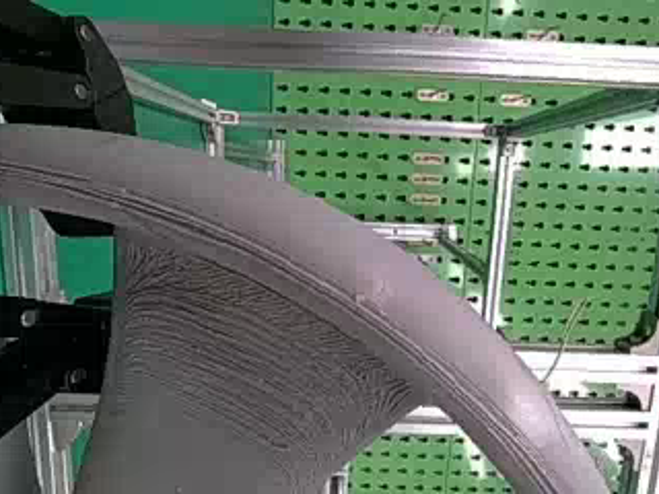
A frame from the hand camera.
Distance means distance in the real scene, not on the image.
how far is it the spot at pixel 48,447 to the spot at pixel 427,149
949 mm

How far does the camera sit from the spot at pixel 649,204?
1055 mm

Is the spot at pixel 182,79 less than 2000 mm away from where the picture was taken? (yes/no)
yes

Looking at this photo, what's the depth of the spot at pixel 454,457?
1194 mm

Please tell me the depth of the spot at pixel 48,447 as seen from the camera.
313 mm

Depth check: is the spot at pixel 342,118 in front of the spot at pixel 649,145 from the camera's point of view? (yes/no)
yes

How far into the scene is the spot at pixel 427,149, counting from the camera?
1072 mm

